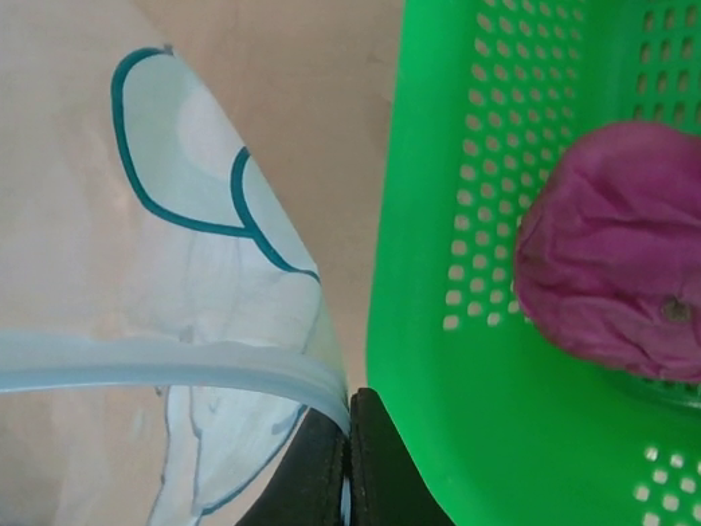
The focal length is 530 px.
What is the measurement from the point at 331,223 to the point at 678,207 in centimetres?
17.3

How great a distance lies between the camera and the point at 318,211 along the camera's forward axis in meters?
0.28

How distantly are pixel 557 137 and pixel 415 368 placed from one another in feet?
0.34

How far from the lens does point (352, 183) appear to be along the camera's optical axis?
27.1 cm

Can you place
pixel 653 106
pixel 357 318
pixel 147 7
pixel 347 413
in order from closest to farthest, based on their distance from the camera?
pixel 347 413 < pixel 653 106 < pixel 357 318 < pixel 147 7

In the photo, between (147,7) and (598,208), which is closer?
(598,208)

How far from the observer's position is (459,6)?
0.480ft

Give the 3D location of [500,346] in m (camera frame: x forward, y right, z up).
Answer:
(0.172, 0.048, -0.027)

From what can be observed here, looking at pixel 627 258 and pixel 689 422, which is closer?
pixel 627 258

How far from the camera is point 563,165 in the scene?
6.03 inches

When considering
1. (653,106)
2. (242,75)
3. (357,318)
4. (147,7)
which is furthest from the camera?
(147,7)

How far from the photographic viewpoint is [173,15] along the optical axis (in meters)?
0.36

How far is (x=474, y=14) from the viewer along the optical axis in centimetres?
15.0

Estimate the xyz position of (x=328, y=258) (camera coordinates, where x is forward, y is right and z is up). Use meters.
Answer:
(0.278, -0.012, 0.003)

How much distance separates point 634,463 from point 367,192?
6.29 inches

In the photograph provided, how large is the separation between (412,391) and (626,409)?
9.8cm

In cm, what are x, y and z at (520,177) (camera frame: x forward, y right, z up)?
(17.4, 5.6, 2.8)

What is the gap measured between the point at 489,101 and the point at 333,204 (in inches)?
5.16

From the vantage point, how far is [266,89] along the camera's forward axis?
0.31 metres

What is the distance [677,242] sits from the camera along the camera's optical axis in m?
0.13

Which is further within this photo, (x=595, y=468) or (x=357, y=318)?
(x=357, y=318)

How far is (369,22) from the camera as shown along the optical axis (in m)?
0.27

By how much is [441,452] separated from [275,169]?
20.1 centimetres
